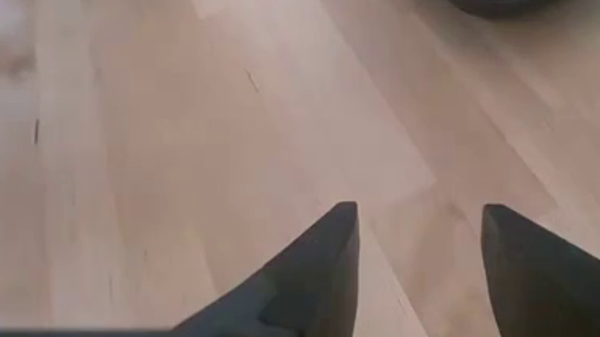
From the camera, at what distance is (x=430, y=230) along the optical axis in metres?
0.27

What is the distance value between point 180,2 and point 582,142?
0.35 m

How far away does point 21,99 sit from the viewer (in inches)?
17.65

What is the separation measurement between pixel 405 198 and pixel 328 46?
14.4 cm

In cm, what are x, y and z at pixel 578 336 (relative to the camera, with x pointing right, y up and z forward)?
(3.8, -2.3, 6.4)

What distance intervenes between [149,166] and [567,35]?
292 mm

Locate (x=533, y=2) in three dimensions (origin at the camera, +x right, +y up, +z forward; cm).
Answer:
(14.6, 10.4, 29.7)

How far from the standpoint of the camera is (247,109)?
1.183 feet

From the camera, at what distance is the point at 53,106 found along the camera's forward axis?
16.89 inches

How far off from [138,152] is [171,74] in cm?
7.2

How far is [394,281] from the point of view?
258mm

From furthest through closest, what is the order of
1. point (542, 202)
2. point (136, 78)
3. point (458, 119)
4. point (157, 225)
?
point (136, 78)
point (157, 225)
point (458, 119)
point (542, 202)

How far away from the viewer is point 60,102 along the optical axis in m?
0.43

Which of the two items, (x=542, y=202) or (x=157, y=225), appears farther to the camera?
(x=157, y=225)

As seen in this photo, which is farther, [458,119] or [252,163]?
[252,163]

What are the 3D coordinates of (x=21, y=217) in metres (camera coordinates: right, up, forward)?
(-0.183, -0.032, 0.371)

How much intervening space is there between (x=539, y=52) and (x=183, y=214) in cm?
24.8

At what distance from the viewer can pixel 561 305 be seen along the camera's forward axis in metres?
0.07

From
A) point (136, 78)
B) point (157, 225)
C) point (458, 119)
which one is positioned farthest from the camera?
point (136, 78)

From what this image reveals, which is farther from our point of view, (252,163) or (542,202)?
(252,163)

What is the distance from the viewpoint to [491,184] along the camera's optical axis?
26.9 cm

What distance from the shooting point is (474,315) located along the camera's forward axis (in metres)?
0.23

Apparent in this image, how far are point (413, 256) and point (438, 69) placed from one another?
133 millimetres
